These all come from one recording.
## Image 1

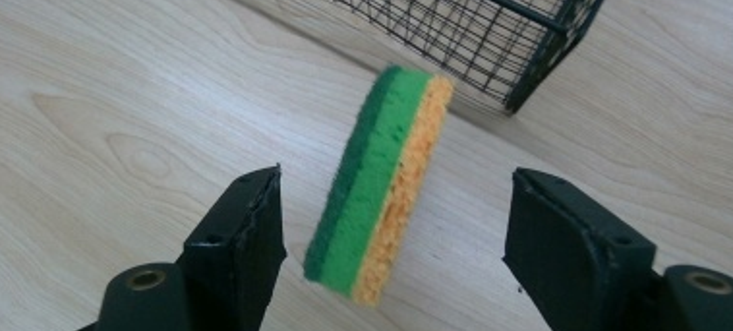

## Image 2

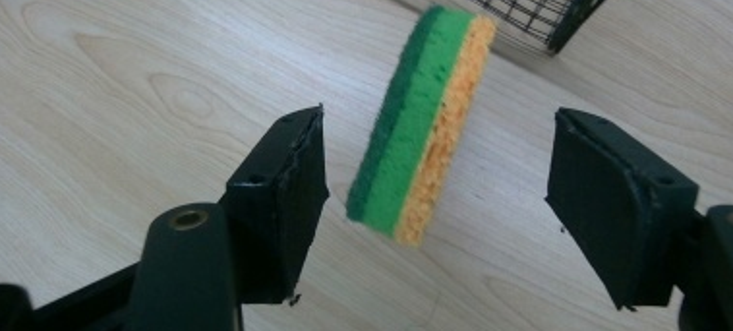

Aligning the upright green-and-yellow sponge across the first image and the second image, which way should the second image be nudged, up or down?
down
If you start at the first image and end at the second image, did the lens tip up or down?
down
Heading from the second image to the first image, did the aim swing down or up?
up
